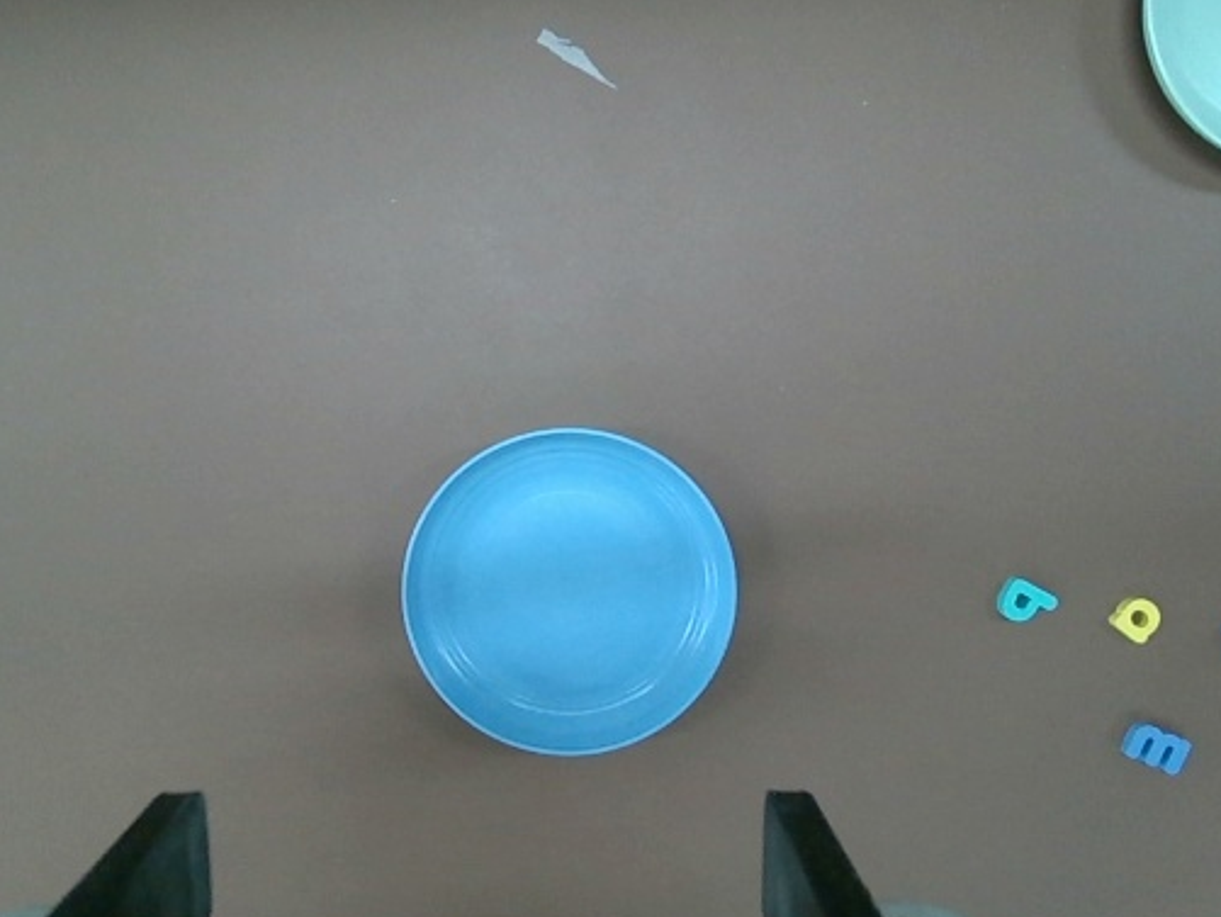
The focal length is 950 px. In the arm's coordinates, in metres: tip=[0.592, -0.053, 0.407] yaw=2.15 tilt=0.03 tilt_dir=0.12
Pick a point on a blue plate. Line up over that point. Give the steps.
Blue plate: pixel (570, 560)
Where the gripper would land: (539, 482)
Gap right in the picture ≈ 0.017 m
Gap up in the picture ≈ -0.048 m
Picture right, in the arm's axes = (cos(yaw), sin(yaw)) = (cos(2.15), sin(2.15)) = (-0.547, 0.837)
Picture up, in the arm's axes = (-sin(yaw), cos(yaw)) = (-0.837, -0.547)
Move = gap right × picture right + gap up × picture up = 0.017 × (-0.547, 0.837) + (-0.048) × (-0.837, -0.547) = (0.031, 0.040) m
Goal = tip + move = (0.592, -0.053) + (0.031, 0.040) = (0.623, -0.013) m
Distance to move = √(0.031² + 0.040²) = 0.051 m
Lined up already (within 0.02 m)? 0.051 ≥ 0.02, so no
